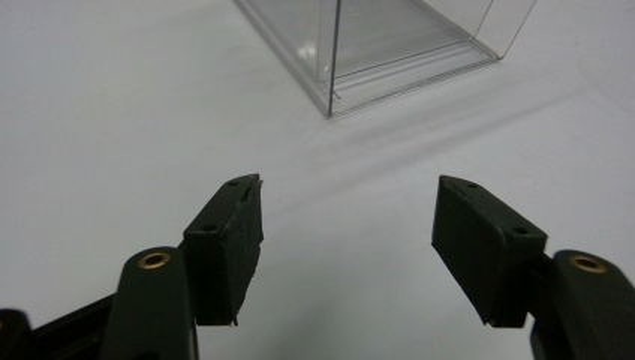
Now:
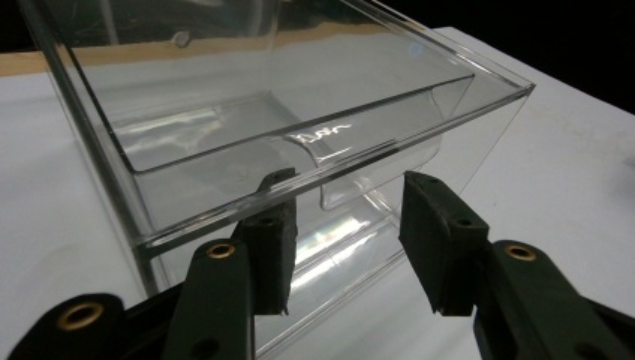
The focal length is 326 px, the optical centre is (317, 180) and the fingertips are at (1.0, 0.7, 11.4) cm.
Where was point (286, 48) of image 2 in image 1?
out of view
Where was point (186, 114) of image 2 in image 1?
out of view
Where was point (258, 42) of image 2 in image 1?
out of view
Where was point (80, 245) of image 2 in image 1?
[247, 45]
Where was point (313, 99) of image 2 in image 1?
out of view
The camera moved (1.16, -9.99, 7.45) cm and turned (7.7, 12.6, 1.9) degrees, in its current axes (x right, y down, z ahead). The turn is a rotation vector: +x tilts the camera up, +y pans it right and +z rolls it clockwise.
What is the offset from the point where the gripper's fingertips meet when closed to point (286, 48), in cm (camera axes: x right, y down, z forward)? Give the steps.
Same point in image 1: out of view, so can't triangulate
Estimated depth ≈ 26.3 cm
Right of the camera = (x − centre x) × depth / focal length = (286 − 317) × 26.3 / 326 = -2.5 cm
Down from the camera = (y − centre y) × depth / focal length = (48 − 180) × 26.3 / 326 = -10.6 cm
From the fingertips = (right, down, depth) − fingertips = (-2.5, -10.6, 26.3) − (1.0, 0.7, 11.4) = (-3.5, -11.3, 14.9) cm
Would the fingertips close on that exact spot? no
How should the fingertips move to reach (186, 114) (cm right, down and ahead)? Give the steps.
Same point in image 1: out of view, so can't triangulate
Estimated depth ≈ 25.8 cm
Right of the camera = (x − centre x) × depth / focal length = (186 − 317) × 25.8 / 326 = -10.4 cm
Down from the camera = (y − centre y) × depth / focal length = (114 − 180) × 25.8 / 326 = -5.2 cm
From the fingertips = (right, down, depth) − fingertips = (-10.4, -5.2, 25.8) − (1.0, 0.7, 11.4) = (-11.4, -5.9, 14.4) cm
Would the fingertips close on that exact spot? no
